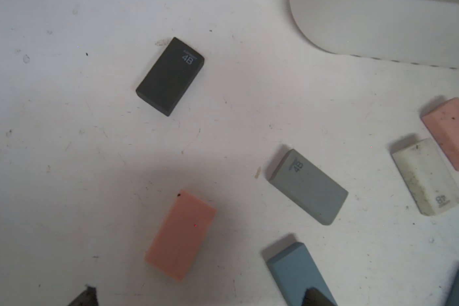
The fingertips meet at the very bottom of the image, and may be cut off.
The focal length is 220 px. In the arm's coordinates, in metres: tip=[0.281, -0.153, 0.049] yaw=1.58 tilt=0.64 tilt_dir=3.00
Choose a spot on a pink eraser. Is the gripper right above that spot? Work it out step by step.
Pink eraser: at (180, 235)
Where the gripper would land: (190, 273)
Error right in the picture ≈ -0.007 m
Error up in the picture ≈ 0.022 m
Picture right, in the arm's axes = (cos(yaw), sin(yaw)) = (cos(1.58), sin(1.58)) = (-0.009, 1.000)
Picture up, in the arm's axes = (-sin(yaw), cos(yaw)) = (-1.000, -0.009)
Move = error right × picture right + error up × picture up = -0.007 × (-0.009, 1.000) + 0.022 × (-1.000, -0.009) = (-0.022, -0.007) m
Goal = tip + move = (0.281, -0.153) + (-0.022, -0.007) = (0.259, -0.160) m
Distance to move = √((-0.022)² + (-0.007)²) = 0.023 m
Lined up (within 0.02 m)? 0.023 ≥ 0.02, so no
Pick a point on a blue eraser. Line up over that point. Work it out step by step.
Blue eraser: at (291, 274)
Where the gripper would land: (190, 273)
Error right in the picture ≈ 0.058 m
Error up in the picture ≈ 0.000 m
Picture right, in the arm's axes = (cos(yaw), sin(yaw)) = (cos(1.58), sin(1.58)) = (-0.009, 1.000)
Picture up, in the arm's axes = (-sin(yaw), cos(yaw)) = (-1.000, -0.009)
Move = error right × picture right + error up × picture up = 0.058 × (-0.009, 1.000) + 0.000 × (-1.000, -0.009) = (-0.001, 0.058) m
Goal = tip + move = (0.281, -0.153) + (-0.001, 0.058) = (0.280, -0.095) m
Distance to move = √((-0.001)² + 0.058²) = 0.058 m
Lined up to begin with (within 0.02 m)? 0.058 ≥ 0.02, so no
